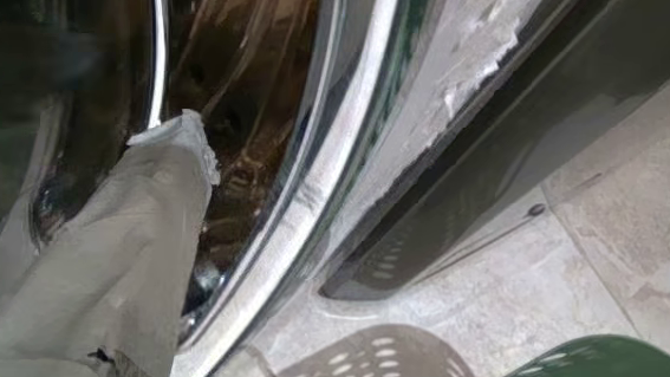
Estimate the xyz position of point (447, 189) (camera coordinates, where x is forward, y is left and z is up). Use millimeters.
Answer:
(445, -65, -1)

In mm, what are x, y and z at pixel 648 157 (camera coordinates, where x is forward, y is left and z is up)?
(827, -344, 33)

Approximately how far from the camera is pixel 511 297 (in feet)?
2.384

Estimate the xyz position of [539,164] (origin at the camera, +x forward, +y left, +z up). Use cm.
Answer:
(42.2, -11.4, 1.3)

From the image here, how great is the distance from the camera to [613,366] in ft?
1.424

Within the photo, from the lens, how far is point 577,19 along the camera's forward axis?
0.924 ft

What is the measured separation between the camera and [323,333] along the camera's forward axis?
0.672 m

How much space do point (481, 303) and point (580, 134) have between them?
35.7 cm

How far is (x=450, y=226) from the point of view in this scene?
50.6cm

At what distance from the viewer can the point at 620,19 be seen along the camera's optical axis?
0.917 ft

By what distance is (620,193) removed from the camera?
80.0cm

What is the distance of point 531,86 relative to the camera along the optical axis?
0.325 m

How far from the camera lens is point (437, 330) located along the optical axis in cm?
69.8
